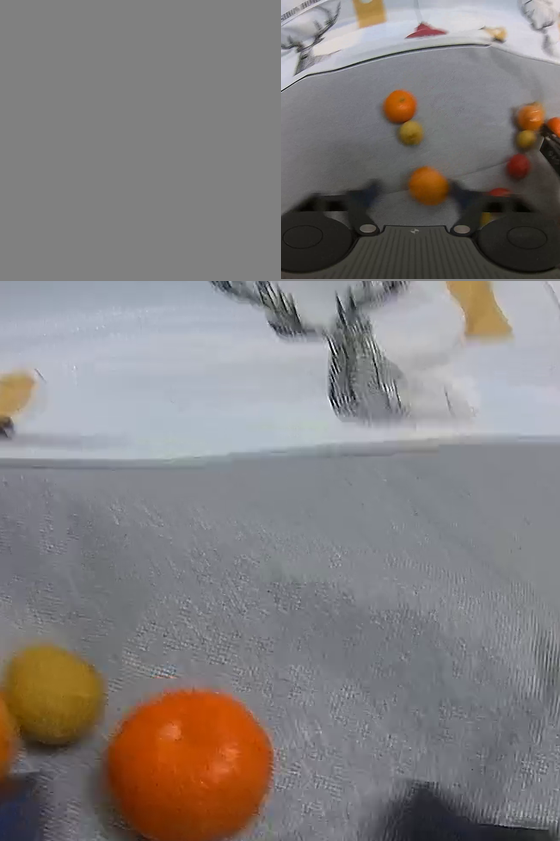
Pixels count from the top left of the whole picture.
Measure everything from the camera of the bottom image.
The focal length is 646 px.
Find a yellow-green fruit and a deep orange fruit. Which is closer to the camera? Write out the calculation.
Yellow-green fruit: at (54, 694), depth ≈ 15.3 cm
Deep orange fruit: at (188, 767), depth ≈ 13.1 cm
Comparison: 13.1 < 15.3
Closer: deep orange fruit
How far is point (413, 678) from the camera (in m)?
0.179
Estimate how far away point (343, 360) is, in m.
0.372
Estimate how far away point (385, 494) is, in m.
0.280
